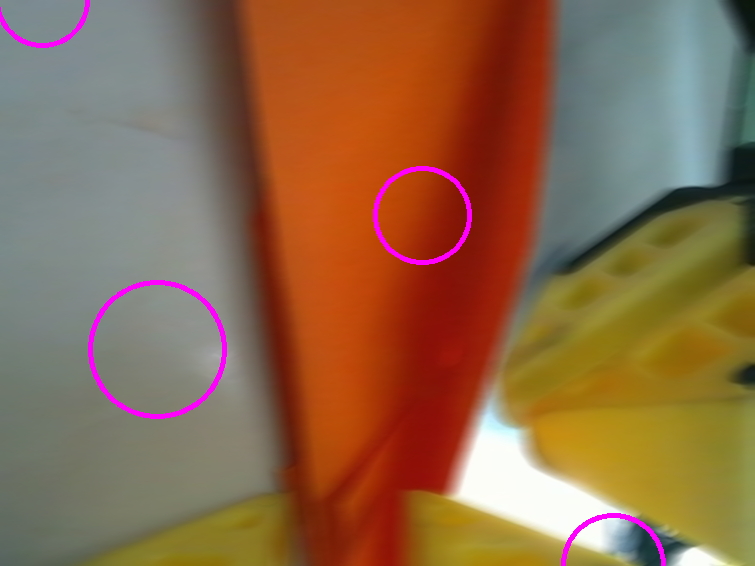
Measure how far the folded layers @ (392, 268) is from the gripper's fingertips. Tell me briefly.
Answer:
Close to 4.7 cm.
